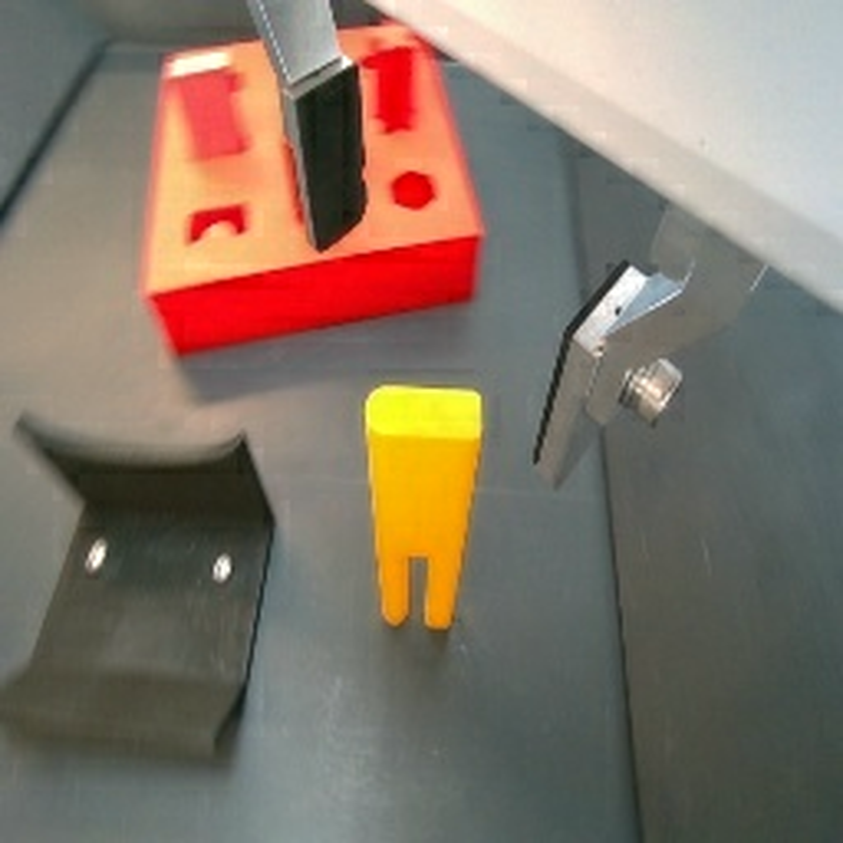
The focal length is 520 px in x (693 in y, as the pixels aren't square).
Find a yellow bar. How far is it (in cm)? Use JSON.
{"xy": [423, 442], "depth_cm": 17.2}
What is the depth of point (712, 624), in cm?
25.0
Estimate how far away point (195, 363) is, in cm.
37.3
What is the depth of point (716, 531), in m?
0.263
